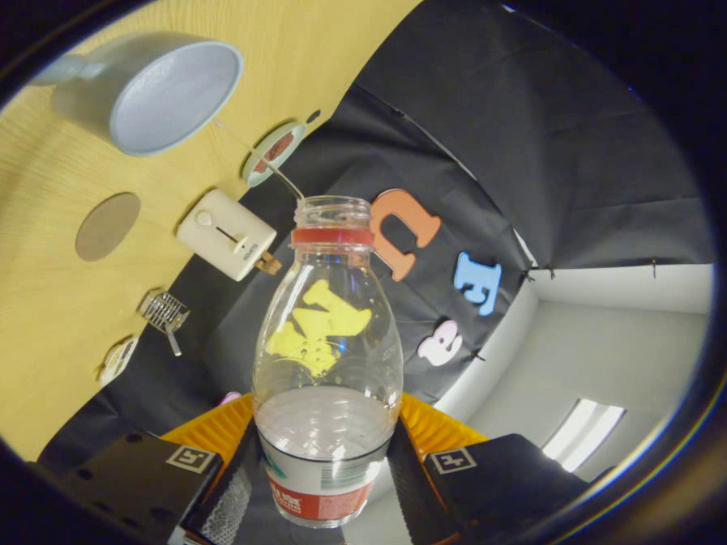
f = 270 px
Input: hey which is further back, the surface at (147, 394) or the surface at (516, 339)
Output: the surface at (516, 339)
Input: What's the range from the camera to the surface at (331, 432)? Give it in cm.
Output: 7.5 centimetres
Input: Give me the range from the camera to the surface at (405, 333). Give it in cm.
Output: 109.7 centimetres
